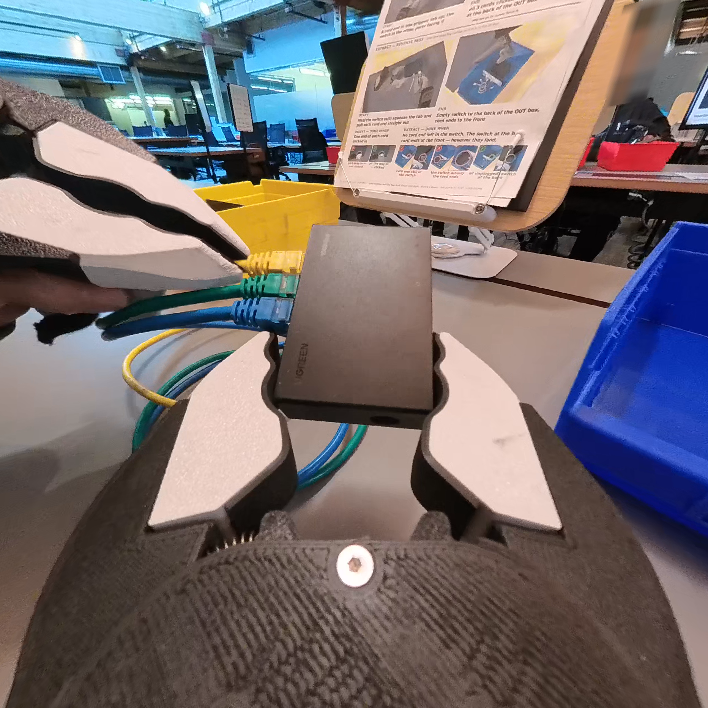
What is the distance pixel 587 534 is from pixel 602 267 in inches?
22.74

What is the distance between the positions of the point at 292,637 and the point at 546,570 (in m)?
0.043

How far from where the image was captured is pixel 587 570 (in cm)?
5.3

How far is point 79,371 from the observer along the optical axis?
290 millimetres

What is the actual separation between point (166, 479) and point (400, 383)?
6.8 centimetres

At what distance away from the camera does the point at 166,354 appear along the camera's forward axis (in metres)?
0.310

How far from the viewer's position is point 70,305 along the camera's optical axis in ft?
0.426

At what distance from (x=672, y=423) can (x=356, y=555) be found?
0.291 metres

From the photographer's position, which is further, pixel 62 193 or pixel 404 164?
pixel 404 164

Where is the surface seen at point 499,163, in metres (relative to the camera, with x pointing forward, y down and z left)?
(0.361, -0.226, -0.172)

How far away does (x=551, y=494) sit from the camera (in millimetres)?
65

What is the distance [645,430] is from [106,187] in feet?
1.145

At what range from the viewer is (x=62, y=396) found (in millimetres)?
262

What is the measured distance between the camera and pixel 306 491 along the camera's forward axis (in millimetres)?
190

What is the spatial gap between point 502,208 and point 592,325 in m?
0.170

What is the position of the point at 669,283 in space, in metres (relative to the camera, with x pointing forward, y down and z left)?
(0.319, -0.075, -0.332)

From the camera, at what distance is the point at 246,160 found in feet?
10.313

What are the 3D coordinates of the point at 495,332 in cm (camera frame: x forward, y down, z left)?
(33.4, -2.4, -15.6)

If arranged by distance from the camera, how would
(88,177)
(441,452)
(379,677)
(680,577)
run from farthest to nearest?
(680,577) → (88,177) → (441,452) → (379,677)

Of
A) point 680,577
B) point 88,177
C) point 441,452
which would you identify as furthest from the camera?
point 680,577

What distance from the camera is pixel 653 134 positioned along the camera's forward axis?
1449mm

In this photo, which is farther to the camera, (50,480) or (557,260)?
(557,260)

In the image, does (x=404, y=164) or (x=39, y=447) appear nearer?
(x=39, y=447)
